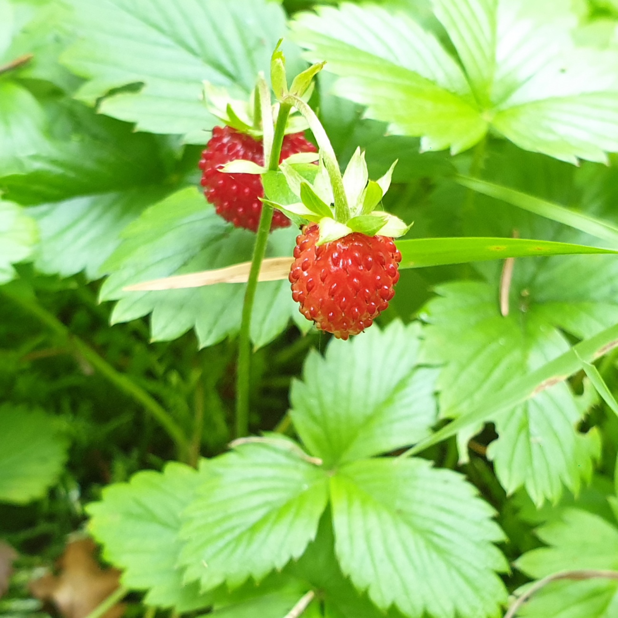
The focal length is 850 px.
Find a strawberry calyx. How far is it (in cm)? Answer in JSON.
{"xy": [321, 199], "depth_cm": 8.4}
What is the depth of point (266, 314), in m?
0.113
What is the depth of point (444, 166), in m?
0.120
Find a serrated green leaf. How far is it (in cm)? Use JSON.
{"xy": [511, 358], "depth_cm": 11.4}
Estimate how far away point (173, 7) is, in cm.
12.4
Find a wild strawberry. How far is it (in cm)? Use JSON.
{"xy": [241, 185], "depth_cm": 10.2}
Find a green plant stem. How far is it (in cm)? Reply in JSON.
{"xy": [253, 286], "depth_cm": 10.1}
